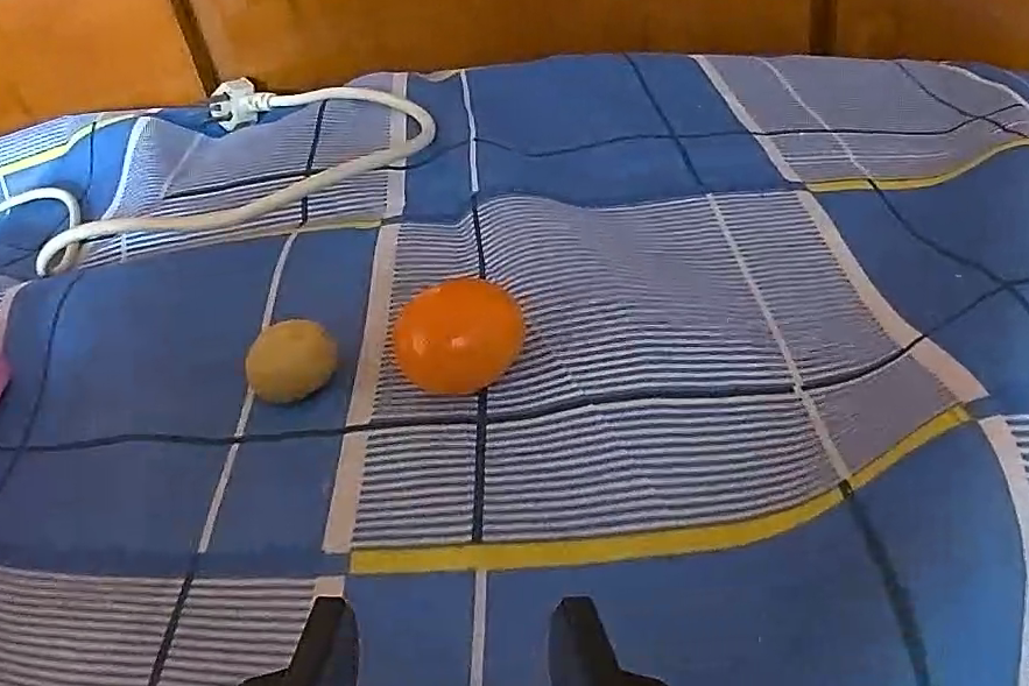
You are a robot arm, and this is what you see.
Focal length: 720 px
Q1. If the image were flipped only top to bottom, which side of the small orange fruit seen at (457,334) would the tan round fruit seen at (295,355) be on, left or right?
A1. left

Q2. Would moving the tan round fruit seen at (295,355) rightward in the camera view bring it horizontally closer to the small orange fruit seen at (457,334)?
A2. yes

